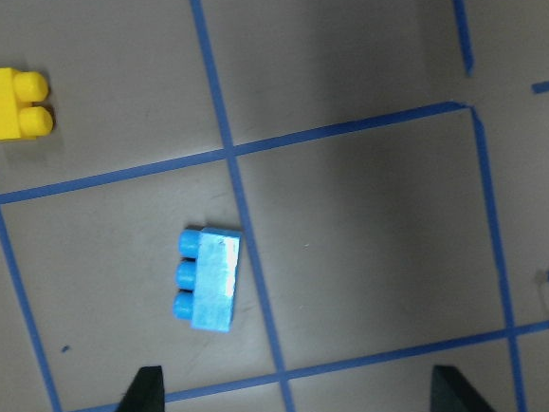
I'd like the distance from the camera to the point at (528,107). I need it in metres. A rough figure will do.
Approx. 0.43 metres
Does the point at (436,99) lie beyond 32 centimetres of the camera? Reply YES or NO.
YES
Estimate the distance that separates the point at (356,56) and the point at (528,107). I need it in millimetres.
Approx. 173 millimetres
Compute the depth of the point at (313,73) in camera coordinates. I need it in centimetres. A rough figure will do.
Approx. 42 centimetres
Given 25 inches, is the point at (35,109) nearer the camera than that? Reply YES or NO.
YES
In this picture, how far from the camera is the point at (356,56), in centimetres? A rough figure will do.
Approx. 42 centimetres
